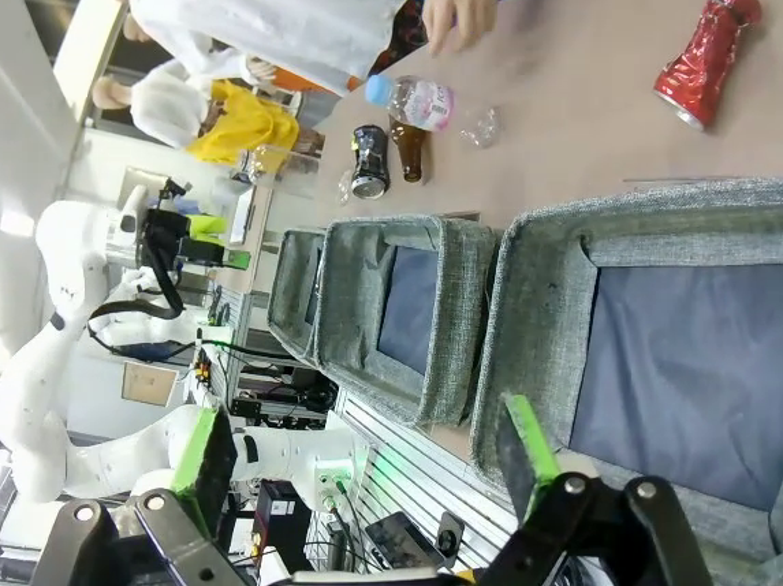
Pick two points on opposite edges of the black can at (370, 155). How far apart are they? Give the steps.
Real size: about 13.2 cm
Opposite edges: (370, 124), (370, 198)
Apparent size = 198 - 124 = 74 px
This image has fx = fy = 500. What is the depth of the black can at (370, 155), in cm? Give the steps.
Distance = focal length * real size / apparent size = 500 * 13.2 / 74 = 89.2 cm
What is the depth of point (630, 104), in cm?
38.7
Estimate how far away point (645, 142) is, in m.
0.37
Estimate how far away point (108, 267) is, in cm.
70.3
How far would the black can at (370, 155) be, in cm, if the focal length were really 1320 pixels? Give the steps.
Distance = focal length * real size / apparent size = 1320 * 13.2 / 74 = 235.5 cm
